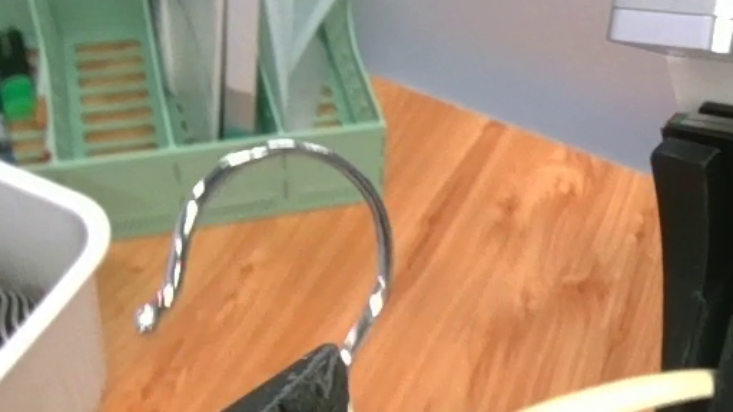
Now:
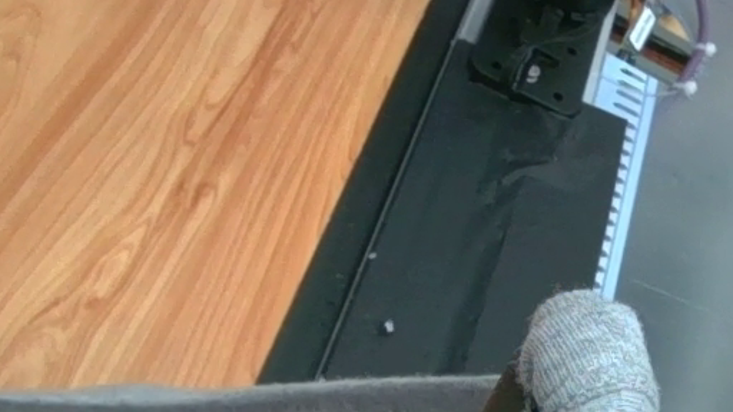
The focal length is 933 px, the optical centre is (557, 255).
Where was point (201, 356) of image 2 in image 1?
out of view
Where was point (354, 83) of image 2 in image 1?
out of view
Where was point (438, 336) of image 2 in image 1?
out of view
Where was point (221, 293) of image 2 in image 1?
out of view
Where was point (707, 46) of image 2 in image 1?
out of view
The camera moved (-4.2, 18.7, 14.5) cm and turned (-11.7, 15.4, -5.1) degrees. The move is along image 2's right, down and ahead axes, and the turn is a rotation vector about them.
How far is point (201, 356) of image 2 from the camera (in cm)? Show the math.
Same point in image 1: out of view, so can't triangulate
Estimated depth ≈ 40.0 cm
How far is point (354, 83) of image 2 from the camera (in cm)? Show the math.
Same point in image 1: out of view, so can't triangulate
Estimated depth ≈ 50.3 cm
